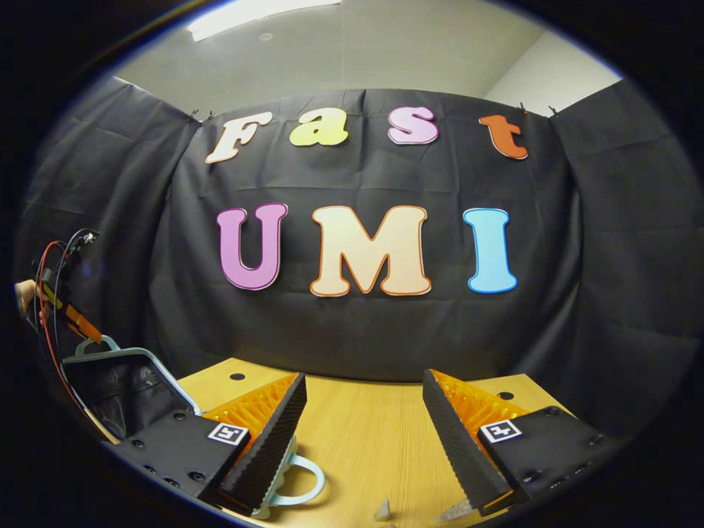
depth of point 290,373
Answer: About 0.707 m
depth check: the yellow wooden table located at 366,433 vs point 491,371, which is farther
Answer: Point 491,371
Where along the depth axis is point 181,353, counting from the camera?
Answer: About 0.749 m
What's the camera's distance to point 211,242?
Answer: About 0.760 m
